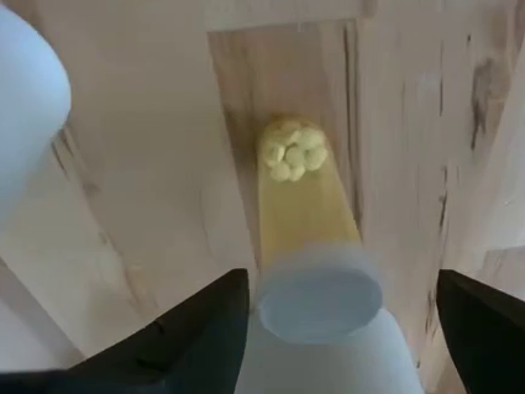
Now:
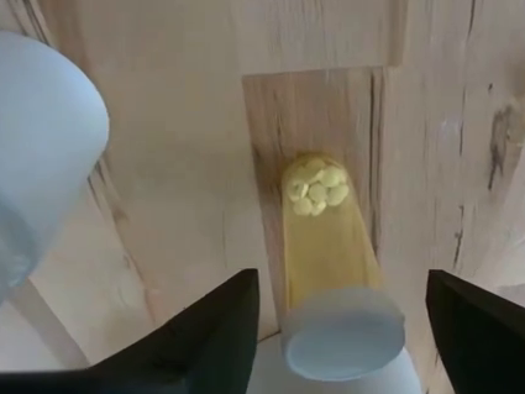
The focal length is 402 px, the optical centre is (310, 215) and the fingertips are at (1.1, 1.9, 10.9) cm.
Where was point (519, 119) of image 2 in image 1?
[500, 72]
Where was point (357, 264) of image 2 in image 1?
[337, 230]
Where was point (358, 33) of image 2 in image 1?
out of view
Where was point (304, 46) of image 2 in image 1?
out of view
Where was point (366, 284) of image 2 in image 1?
[340, 243]
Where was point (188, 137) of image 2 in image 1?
[155, 102]
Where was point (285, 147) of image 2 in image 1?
[258, 109]
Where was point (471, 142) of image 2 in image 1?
[451, 99]
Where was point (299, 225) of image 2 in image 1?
[274, 190]
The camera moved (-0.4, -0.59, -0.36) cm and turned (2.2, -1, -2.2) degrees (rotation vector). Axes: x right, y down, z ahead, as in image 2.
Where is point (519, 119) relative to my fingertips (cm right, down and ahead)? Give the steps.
Match in image 1: (500, 72)
Lens distortion: small
With the camera's turn undone = (500, 72) rotated by (-2.2, 1, 2.2) degrees = (511, 95)
Parallax in y = 95 − 119 = -24 px
Pixels from centre = 95 − 215 = -120 px
Depth = (focal length × move down − pixels from centre × move ahead) ÷ parallax = (402 × (-0.59) − (-120) × (-0.36)) ÷ (-24) = (-237.18 − 43.2) ÷ (-24) = -280.38 ÷ (-24) = 11.7 cm
Right of the camera = (x − centre x) × depth ÷ focal length = (519 − 310) × 11.7 ÷ 402 = 6.1 cm
Down from the camera = (y − centre y) × depth ÷ focal length = (119 − 215) × 11.7 ÷ 402 = -2.8 cm
Offset = (right, down, depth) − fingertips = (6.1, -2.8, 11.7) − (1.1, 1.9, 10.9) = (5.0, -4.7, 0.8) cm
If I closed now, would that point be between the fingertips? no
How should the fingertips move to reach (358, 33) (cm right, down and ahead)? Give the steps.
Match in image 1: out of view, so can't triangulate
Depth ≈ 9.9 cm
Right of the camera = (x − centre x) × depth ÷ focal length = (358 − 310) × 9.9 ÷ 402 = 1.2 cm
Down from the camera = (y − centre y) × depth ÷ focal length = (33 − 215) × 9.9 ÷ 402 = -4.5 cm
Offset = (right, down, depth) − fingertips = (1.2, -4.5, 9.9) − (1.1, 1.9, 10.9) = (0.1, -6.4, -1.0) cm
If I closed now, would that point be between the fingertips? no
